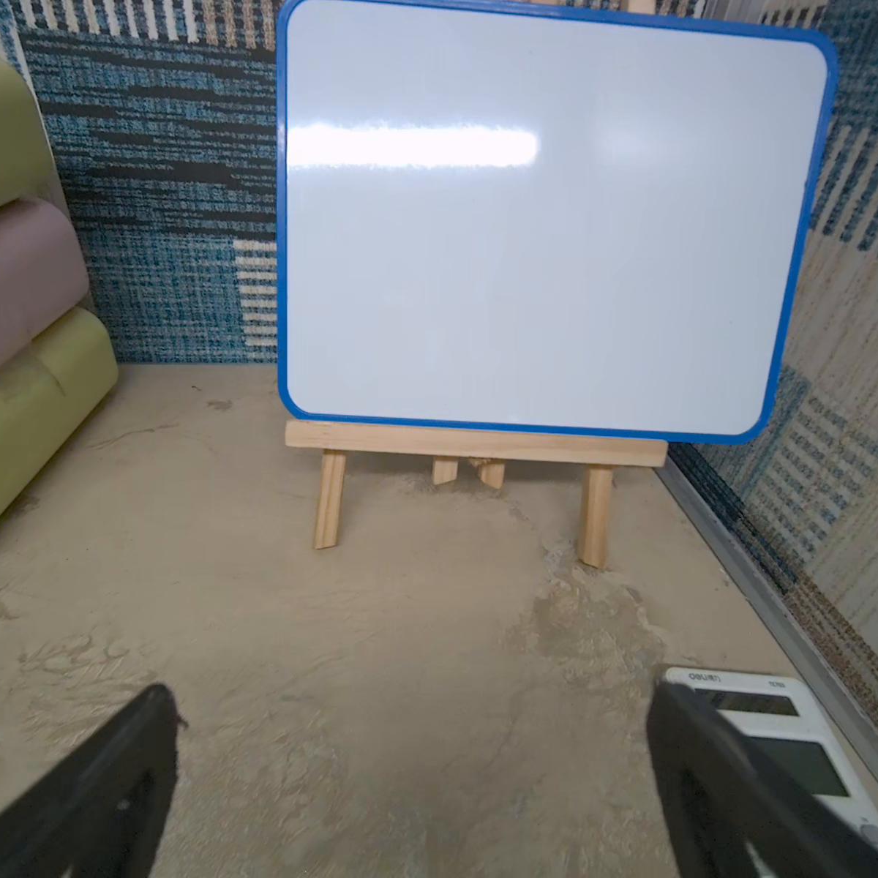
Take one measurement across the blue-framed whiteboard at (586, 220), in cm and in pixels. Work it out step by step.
Physical size ≈ 29.8 cm
Edge pixels: (278, 203), (805, 233)
Size in pixels = √((805 − 278)² + (233 − 203)²) = 528 px
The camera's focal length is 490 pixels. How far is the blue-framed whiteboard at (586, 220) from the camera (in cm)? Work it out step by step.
Depth = focal length × physical size / size in pixels = 490 × 29.8 / 528 = 27.7 cm
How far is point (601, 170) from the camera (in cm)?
27.2
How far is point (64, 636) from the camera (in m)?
0.270
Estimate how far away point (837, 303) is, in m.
0.332
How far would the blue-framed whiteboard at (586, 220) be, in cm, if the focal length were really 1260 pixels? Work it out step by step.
Depth = focal length × physical size / size in pixels = 1260 × 29.8 / 528 = 71.1 cm
